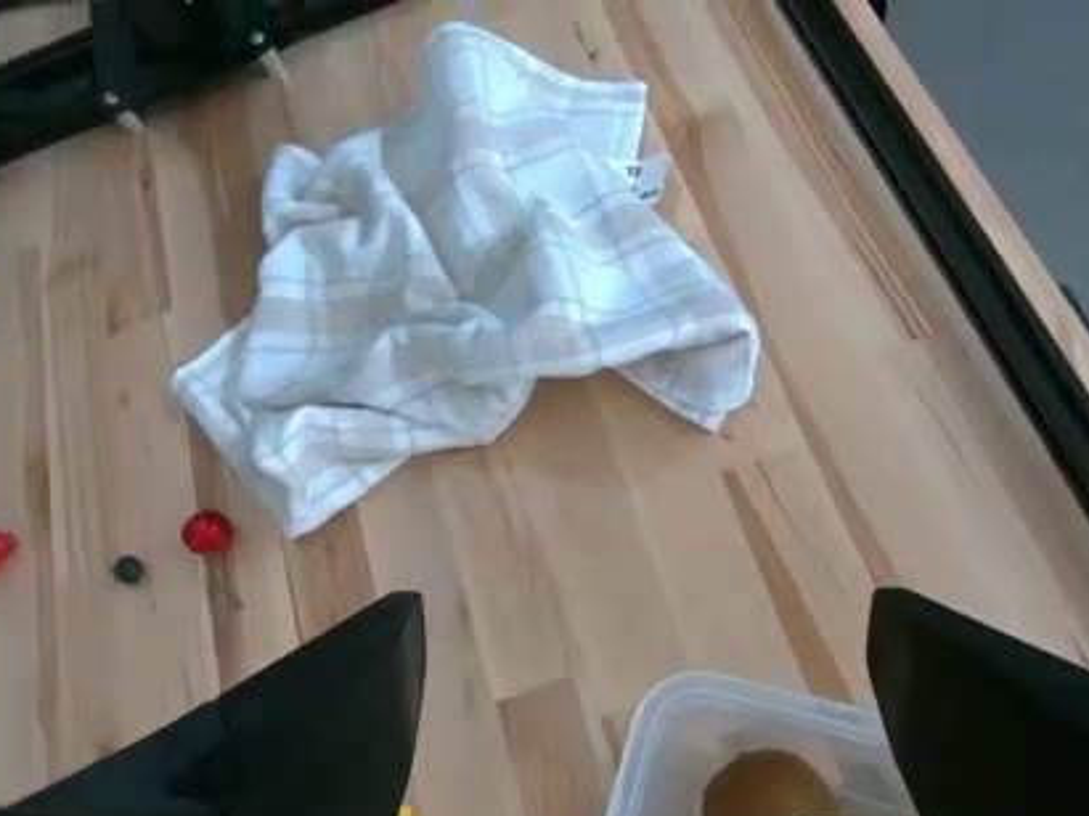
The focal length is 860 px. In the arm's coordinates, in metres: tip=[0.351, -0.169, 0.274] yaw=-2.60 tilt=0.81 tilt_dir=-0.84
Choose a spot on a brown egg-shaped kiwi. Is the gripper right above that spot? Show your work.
Brown egg-shaped kiwi: at (767, 796)
Going straight down, the gripper lands at: (727, 789)
Gap right in the image ≈ 0.015 m
Gap up in the image ≈ -0.003 m
Image right, in the arm's axes = (cos(yaw), sin(yaw)) = (cos(-2.60), sin(-2.60)) = (-0.857, -0.516)
Image up, in the arm's axes = (-sin(yaw), cos(yaw)) = (0.516, -0.857)
Move = gap right · image right + gap up · image up = 0.015 · (-0.857, -0.516) + (-0.003) · (0.516, -0.857) = (-0.014, -0.005) m
Goal = tip + move = (0.351, -0.169) + (-0.014, -0.005) = (0.337, -0.174) m
Distance to move = √((-0.014)² + (-0.005)²) = 0.015 m
Lined up (within 0.02 m)? 0.015 < 0.02, so yes
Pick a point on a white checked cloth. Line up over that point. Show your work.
White checked cloth: at (472, 268)
Going straight down, the gripper lands at: (727, 789)
Gap right in the image ≈ -0.108 m
Gap up in the image ≈ 0.247 m
Image right, in the arm's axes = (cos(yaw), sin(yaw)) = (cos(-2.60), sin(-2.60)) = (-0.857, -0.516)
Image up, in the arm's axes = (-sin(yaw), cos(yaw)) = (0.516, -0.857)
Move = gap right · image right + gap up · image up = -0.108 · (-0.857, -0.516) + 0.247 · (0.516, -0.857) = (0.220, -0.156) m
Goal = tip + move = (0.351, -0.169) + (0.220, -0.156) = (0.571, -0.325) m
Distance to move = √(0.220² + (-0.156)²) = 0.270 m
Lined up to begin with (within 0.02 m)? 0.270 ≥ 0.02, so no
